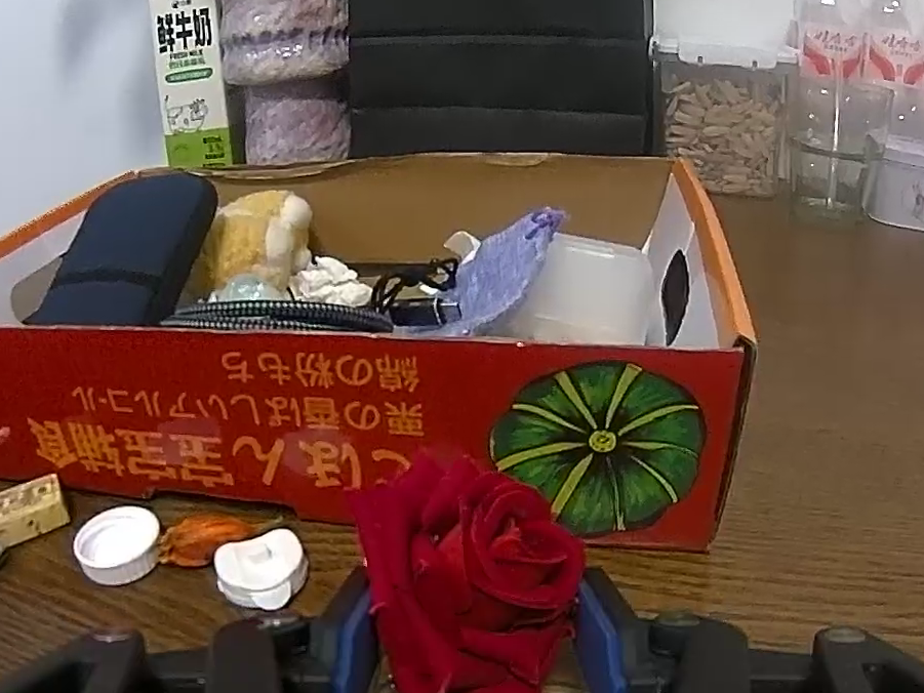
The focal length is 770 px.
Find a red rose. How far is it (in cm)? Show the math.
Location: (475, 573)
Edges: (370, 583), (575, 595)
Span in the image = sqrt((575 - 370)^2 + (595 - 583)^2) = 205 px
Real span: about 3.4 cm
Distance = focal length * real span / span in the image = 770 * 3.4 / 205 = 12.8 cm
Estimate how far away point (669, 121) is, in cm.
57.1
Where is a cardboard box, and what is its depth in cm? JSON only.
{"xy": [629, 435], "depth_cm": 20.6}
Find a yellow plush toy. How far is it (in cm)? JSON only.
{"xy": [258, 236], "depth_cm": 35.1}
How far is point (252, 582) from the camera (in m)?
0.209
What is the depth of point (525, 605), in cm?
12.4
